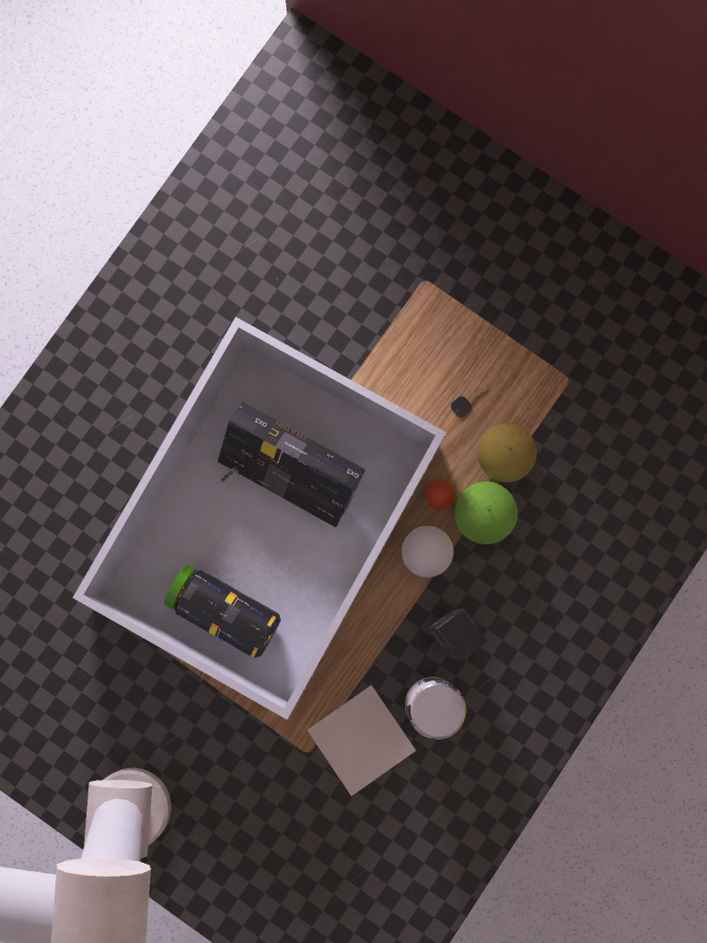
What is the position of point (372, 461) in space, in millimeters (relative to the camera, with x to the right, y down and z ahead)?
(25, -13, 1674)

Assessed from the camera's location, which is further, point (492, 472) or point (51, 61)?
point (51, 61)

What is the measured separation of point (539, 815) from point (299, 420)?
44.03 inches

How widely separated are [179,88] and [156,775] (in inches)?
60.08

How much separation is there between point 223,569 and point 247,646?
0.120m

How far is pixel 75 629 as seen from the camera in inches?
65.07

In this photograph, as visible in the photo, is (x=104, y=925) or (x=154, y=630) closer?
(x=104, y=925)

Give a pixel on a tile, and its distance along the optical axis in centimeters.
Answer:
(361, 740), 163.1 centimeters

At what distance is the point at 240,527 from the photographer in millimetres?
1664

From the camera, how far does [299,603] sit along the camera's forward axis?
5.420 ft

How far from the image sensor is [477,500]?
1.600 metres

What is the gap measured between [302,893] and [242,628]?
1.152ft

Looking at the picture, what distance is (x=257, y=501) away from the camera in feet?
5.473

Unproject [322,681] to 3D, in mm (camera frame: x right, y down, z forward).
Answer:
(-40, 274, 1643)

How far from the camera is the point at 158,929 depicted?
7.847 ft

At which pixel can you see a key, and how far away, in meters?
[466, 402], 1.683 meters

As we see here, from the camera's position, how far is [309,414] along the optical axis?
5.519ft

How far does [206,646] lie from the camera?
5.399ft
